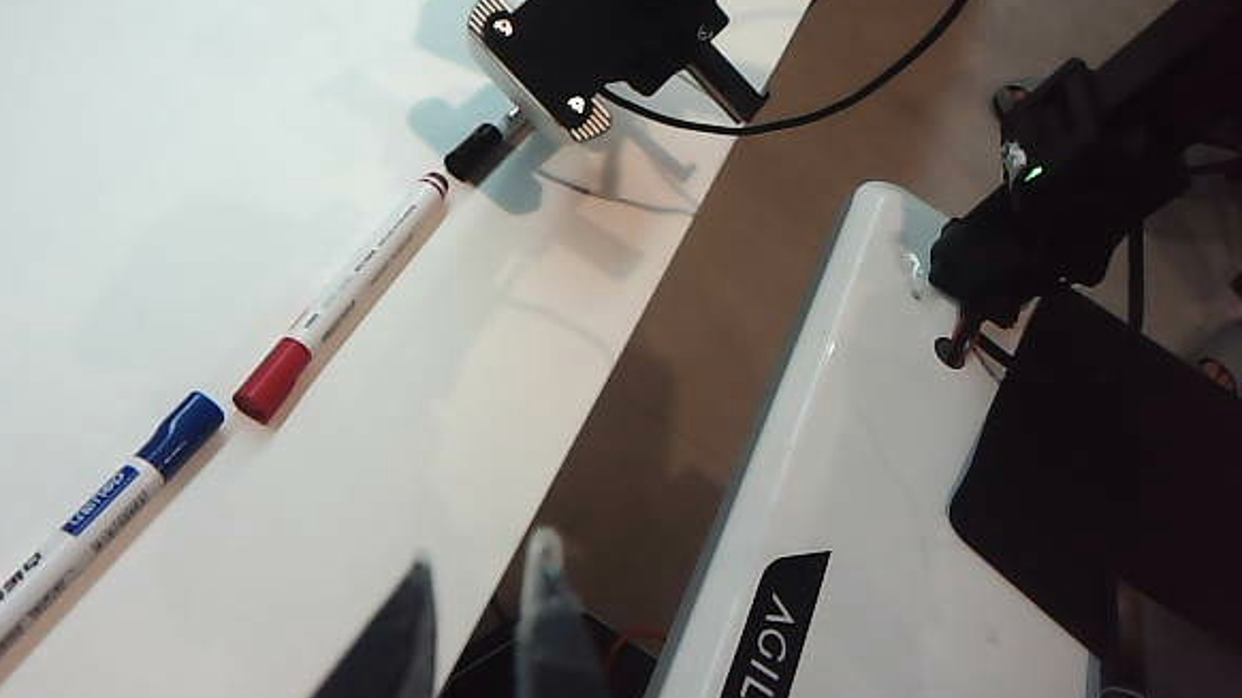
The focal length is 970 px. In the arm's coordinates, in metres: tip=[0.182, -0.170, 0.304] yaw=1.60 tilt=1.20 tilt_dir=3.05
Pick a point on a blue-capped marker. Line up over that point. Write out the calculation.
Blue-capped marker: pixel (30, 590)
Going straight down, the gripper lands: below the picture
Gap right in the picture ~ -0.093 m
Gap up in the picture ~ 0.069 m
Picture right, in the arm's axes = (cos(yaw), sin(yaw)) = (cos(1.60), sin(1.60)) = (-0.029, 1.000)
Picture up, in the arm's axes = (-sin(yaw), cos(yaw)) = (-1.000, -0.029)
Move = gap right * picture right + gap up * picture up = -0.093 * (-0.029, 1.000) + 0.069 * (-1.000, -0.029) = (-0.066, -0.095) m
Goal = tip + move = (0.182, -0.170) + (-0.066, -0.095) = (0.116, -0.265) m
Length of the move = sqrt((-0.066)**2 + (-0.095)**2) = 0.116 m
Lined up already (within 0.02 m)? 0.116 >= 0.02, so no
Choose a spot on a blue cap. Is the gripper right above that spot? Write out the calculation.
Blue cap: pixel (197, 419)
Going straight down, the gripper lands: below the picture
Gap right in the picture ~ -0.058 m
Gap up in the picture ~ 0.135 m
Picture right, in the arm's axes = (cos(yaw), sin(yaw)) = (cos(1.60), sin(1.60)) = (-0.029, 1.000)
Picture up, in the arm's axes = (-sin(yaw), cos(yaw)) = (-1.000, -0.029)
Move = gap right * picture right + gap up * picture up = -0.058 * (-0.029, 1.000) + 0.135 * (-1.000, -0.029) = (-0.133, -0.062) m
Goal = tip + move = (0.182, -0.170) + (-0.133, -0.062) = (0.049, -0.232) m
Length of the move = sqrt((-0.133)**2 + (-0.062)**2) = 0.147 m
Lined up (within 0.02 m)? 0.147 >= 0.02, so no
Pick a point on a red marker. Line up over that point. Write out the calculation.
Red marker: pixel (319, 329)
Going straight down, the gripper lands: below the picture
Gap right in the picture ~ -0.023 m
Gap up in the picture ~ 0.183 m
Picture right, in the arm's axes = (cos(yaw), sin(yaw)) = (cos(1.60), sin(1.60)) = (-0.029, 1.000)
Picture up, in the arm's axes = (-sin(yaw), cos(yaw)) = (-1.000, -0.029)
Move = gap right * picture right + gap up * picture up = -0.023 * (-0.029, 1.000) + 0.183 * (-1.000, -0.029) = (-0.182, -0.028) m
Goal = tip + move = (0.182, -0.170) + (-0.182, -0.028) = (0.000, -0.198) m
Length of the move = sqrt((-0.182)**2 + (-0.028)**2) = 0.184 m
Lined up already (within 0.02 m)? 0.184 >= 0.02, so no
